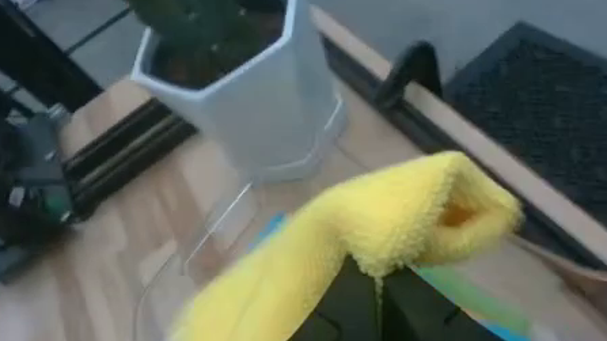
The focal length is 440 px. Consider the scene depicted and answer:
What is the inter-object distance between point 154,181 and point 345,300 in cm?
43.2

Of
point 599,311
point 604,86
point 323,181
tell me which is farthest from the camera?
point 604,86

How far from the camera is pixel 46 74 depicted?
689 mm

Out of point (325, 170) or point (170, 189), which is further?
point (170, 189)

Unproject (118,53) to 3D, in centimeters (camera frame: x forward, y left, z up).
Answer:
(196.5, 79.4, 50.1)

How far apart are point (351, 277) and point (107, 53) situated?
2.16 meters

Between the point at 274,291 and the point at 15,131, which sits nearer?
the point at 274,291

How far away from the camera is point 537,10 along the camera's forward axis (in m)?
1.28

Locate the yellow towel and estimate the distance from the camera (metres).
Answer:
(352, 227), 0.100 metres

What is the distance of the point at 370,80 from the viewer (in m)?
0.41

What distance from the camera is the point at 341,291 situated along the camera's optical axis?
81mm

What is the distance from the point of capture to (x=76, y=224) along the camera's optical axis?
1.582ft

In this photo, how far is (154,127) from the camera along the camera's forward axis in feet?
1.65

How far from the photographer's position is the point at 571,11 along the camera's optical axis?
4.067ft

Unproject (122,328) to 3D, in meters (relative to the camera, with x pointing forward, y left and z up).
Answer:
(0.390, 0.160, -0.140)

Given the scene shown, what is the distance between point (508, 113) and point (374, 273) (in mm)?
921

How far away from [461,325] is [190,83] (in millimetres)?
292

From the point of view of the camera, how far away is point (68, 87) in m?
0.72
